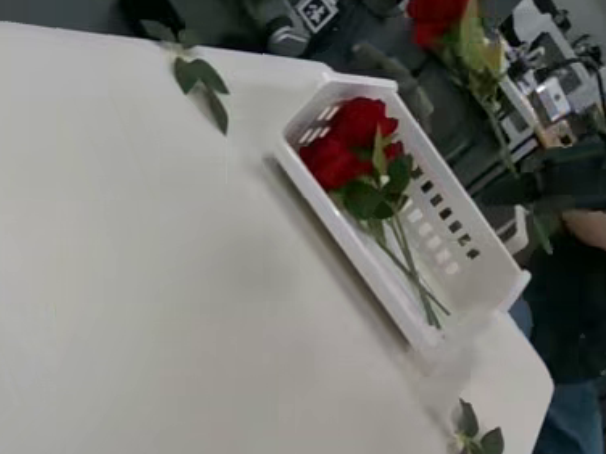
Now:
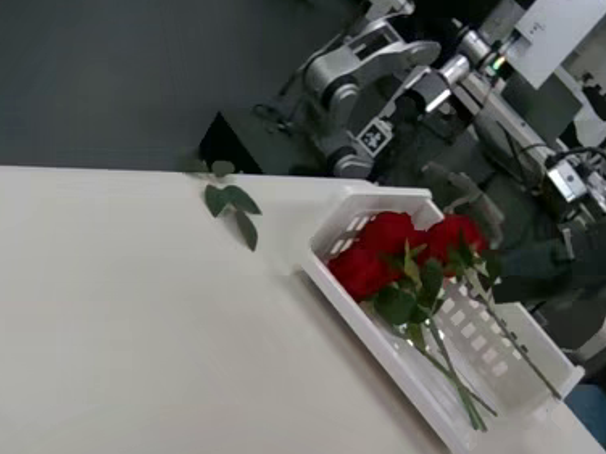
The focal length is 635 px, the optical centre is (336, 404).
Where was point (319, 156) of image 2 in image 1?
[253, 26]
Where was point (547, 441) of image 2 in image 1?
[489, 340]
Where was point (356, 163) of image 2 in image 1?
[293, 36]
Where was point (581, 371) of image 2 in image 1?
[527, 275]
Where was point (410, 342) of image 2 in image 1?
[372, 237]
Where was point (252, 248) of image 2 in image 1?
[223, 132]
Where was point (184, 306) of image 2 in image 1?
[167, 191]
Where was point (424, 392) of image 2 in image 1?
[391, 289]
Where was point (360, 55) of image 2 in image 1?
out of view
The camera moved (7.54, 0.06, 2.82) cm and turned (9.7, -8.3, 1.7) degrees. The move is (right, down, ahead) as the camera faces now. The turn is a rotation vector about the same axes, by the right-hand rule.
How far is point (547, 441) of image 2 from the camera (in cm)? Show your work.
In image 1: (489, 340)
Lens distortion: small
With the camera's turn undone = (489, 340) rotated by (-9.7, 8.3, -1.7) degrees = (590, 441)
Disparity in x = 590 - 547 = 43 px
Pixels from centre = 590 - 336 = 254 px
Depth = (focal length × move right - pixels from centre × move ahead) / disparity = (635 × 7.54 - 254 × 2.82) / 43 = (4787.9 - 716.28) / 43 = 4071.62 / 43 = 94.7 cm
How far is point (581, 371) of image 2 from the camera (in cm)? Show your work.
In image 1: (527, 275)
Lens distortion: small
With the camera's turn undone = (527, 275) rotated by (-9.7, 8.3, -1.7) degrees = (625, 373)
Disparity in x = 625 - 581 = 44 px
Pixels from centre = 625 - 336 = 289 px
Depth = (focal length × move right - pixels from centre × move ahead) / disparity = (635 × 7.54 - 289 × 2.82) / 44 = (4787.9 - 814.98) / 44 = 3972.92 / 44 = 90.3 cm
